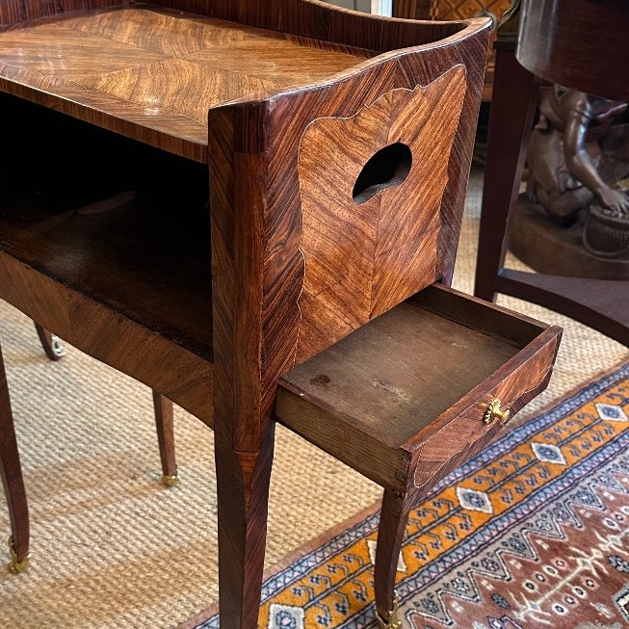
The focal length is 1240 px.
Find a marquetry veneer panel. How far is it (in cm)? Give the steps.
Pixel: (377, 214)
Endpoints: (305, 357), (451, 68)
Size in the image = √((451 - 305)² + (357 - 68)²) = 324 px
Real size ≈ 29.5 cm
Depth = focal length × real size / size in the image = 1240 × 29.5 / 324 = 112.9 cm
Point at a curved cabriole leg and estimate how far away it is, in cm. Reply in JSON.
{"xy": [240, 585], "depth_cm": 119.8}
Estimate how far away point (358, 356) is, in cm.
117.8
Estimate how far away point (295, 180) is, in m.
1.035
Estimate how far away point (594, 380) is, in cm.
201.4
